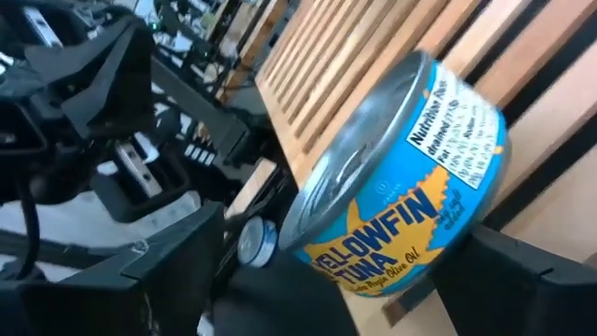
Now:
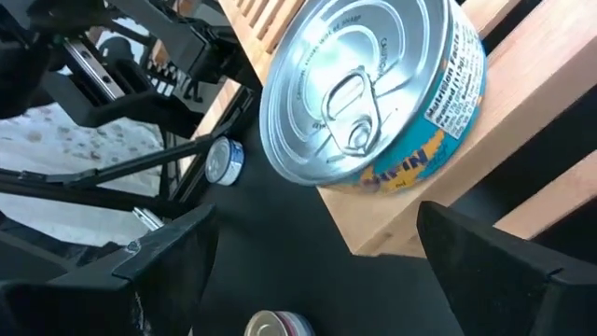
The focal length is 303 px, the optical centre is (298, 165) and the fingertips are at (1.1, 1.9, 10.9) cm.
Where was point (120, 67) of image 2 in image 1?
[161, 162]
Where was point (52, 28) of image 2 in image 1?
[106, 135]
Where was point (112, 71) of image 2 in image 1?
[153, 166]
